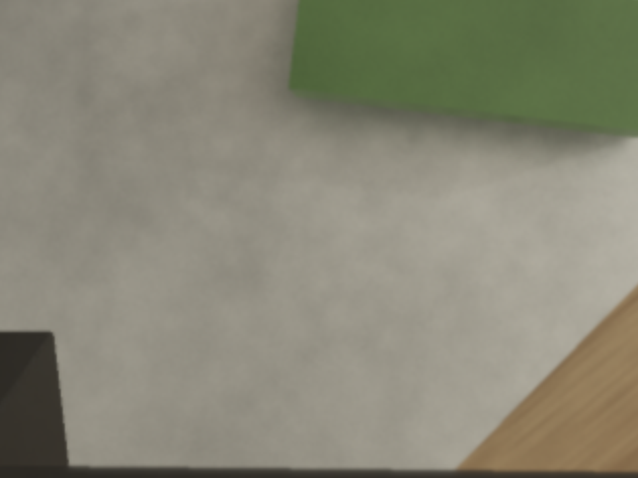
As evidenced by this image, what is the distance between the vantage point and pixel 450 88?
1.013 ft

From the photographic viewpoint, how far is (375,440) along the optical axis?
1.123 ft

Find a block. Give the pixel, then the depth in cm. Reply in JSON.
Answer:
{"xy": [481, 47], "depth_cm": 30.8}

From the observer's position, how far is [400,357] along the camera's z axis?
34.1cm

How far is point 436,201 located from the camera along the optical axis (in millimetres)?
339
